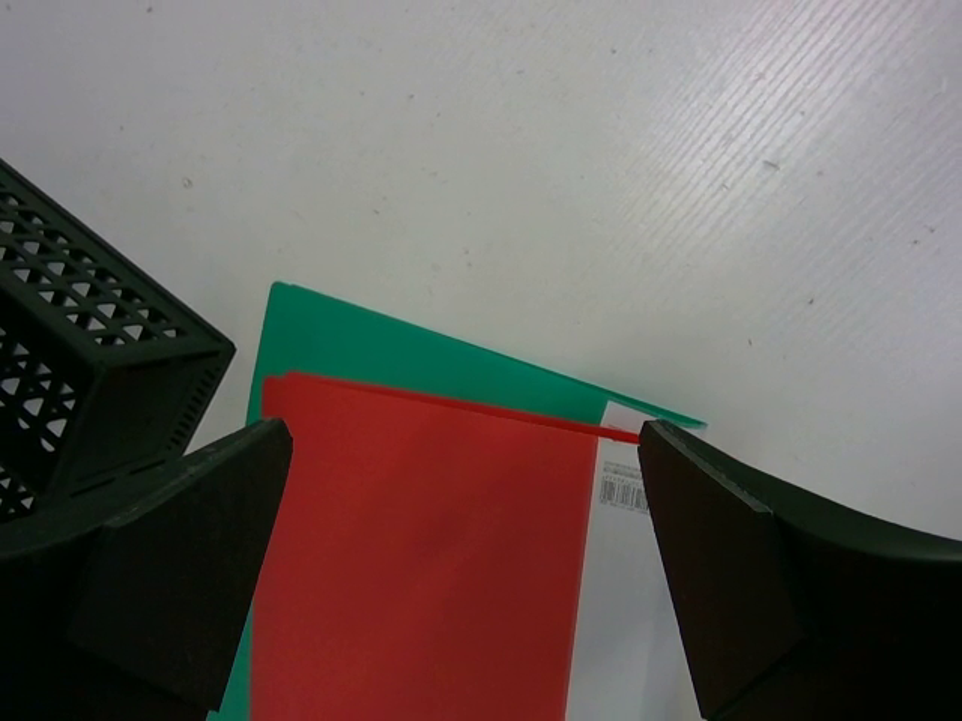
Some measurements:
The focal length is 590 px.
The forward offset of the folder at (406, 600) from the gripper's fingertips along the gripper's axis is 2.1 centimetres.
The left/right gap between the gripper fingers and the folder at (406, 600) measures 3.7 centimetres left.
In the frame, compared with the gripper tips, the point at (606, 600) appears lower.
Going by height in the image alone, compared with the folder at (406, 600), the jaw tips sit higher.
